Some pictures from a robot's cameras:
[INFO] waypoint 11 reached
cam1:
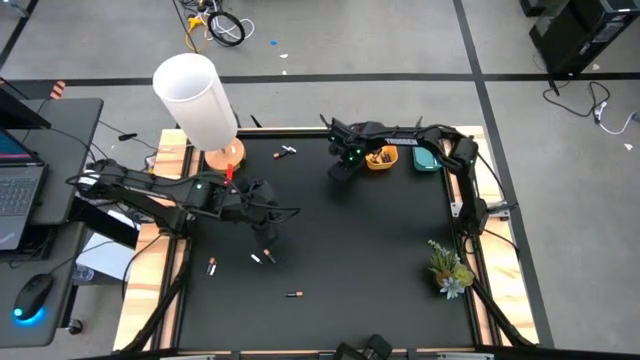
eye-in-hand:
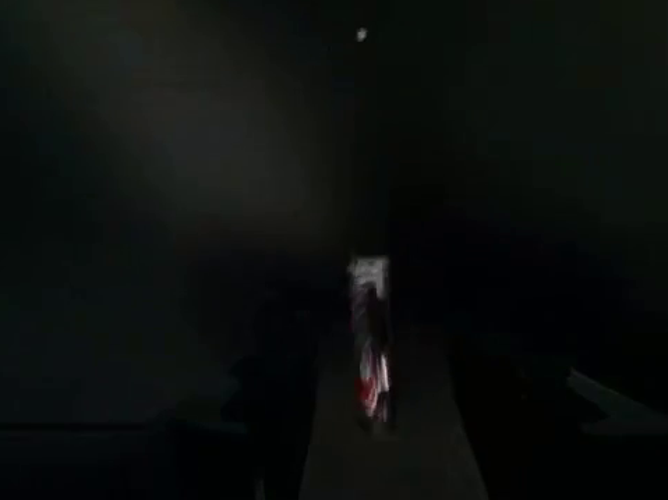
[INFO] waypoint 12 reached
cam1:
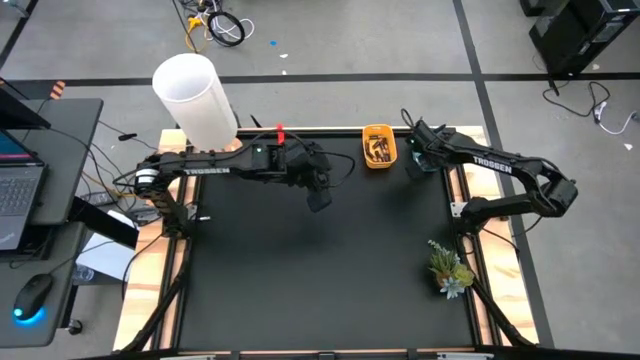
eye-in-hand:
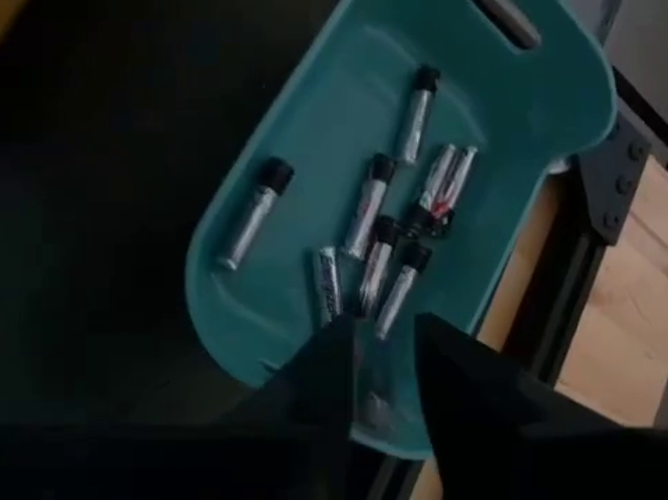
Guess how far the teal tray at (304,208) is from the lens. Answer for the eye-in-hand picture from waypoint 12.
The depth is 0.175 m.
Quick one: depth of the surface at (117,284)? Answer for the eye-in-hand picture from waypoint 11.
Estimated at 0.125 m.
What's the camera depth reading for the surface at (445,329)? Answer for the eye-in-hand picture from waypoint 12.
0.094 m or so.
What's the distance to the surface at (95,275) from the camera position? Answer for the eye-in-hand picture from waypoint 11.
About 0.125 m from the camera.
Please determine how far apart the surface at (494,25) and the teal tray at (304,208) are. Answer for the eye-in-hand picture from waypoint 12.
Close to 0.096 m.
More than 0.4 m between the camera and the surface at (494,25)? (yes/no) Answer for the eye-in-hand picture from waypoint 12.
No
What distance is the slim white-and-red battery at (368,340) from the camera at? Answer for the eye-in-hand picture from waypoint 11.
Roughly 0.115 m.
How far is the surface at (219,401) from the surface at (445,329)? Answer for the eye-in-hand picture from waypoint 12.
About 0.105 m.
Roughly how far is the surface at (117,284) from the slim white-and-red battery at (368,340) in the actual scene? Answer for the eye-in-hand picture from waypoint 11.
approx 0.070 m
